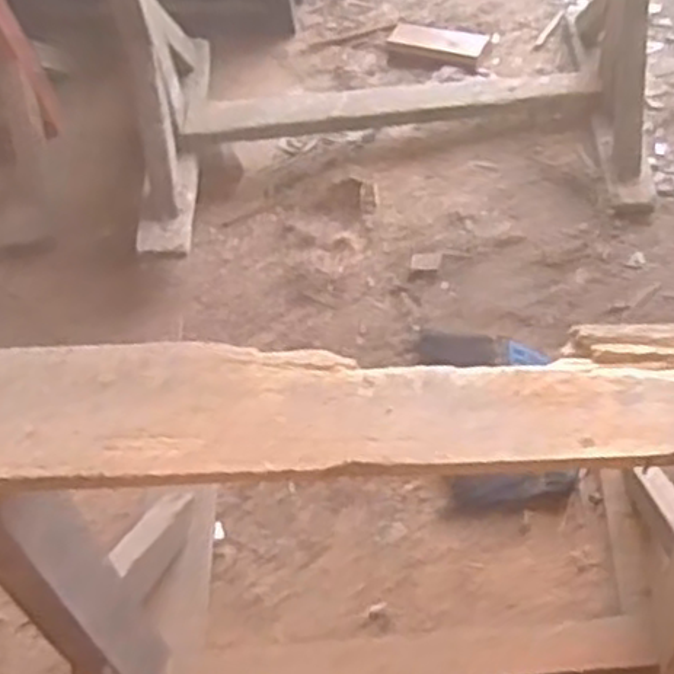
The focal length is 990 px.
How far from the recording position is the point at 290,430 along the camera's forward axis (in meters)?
0.813

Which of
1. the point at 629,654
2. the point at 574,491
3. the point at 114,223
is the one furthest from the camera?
the point at 114,223

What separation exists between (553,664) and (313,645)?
338 mm

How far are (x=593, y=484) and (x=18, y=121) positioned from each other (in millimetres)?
1306

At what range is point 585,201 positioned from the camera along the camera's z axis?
5.856ft

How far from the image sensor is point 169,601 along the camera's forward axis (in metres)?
1.499

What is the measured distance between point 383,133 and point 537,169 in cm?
33.6

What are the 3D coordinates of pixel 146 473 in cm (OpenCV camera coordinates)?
(-15.0, 10.8, 82.0)

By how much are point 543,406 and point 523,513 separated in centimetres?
74.4

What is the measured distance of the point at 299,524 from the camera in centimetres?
154.4

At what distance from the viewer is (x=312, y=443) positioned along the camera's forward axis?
0.805 metres

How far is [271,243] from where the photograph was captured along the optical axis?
1.921m

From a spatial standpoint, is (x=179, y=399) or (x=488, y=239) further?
(x=488, y=239)

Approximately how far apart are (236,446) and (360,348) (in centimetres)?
91.2

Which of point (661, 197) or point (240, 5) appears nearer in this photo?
point (661, 197)

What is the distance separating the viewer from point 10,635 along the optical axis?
161.3cm

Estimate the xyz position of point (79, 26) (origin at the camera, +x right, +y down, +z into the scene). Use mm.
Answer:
(-551, -668, 2157)

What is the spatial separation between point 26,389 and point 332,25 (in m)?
1.595

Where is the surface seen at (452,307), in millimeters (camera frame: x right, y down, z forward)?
(202, -51, 1725)

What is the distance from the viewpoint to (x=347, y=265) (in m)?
1.831

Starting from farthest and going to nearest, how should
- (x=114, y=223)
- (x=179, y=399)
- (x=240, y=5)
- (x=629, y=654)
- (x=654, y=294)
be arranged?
(x=240, y=5), (x=114, y=223), (x=654, y=294), (x=629, y=654), (x=179, y=399)

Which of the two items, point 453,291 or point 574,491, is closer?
point 574,491

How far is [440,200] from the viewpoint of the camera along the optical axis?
6.107ft
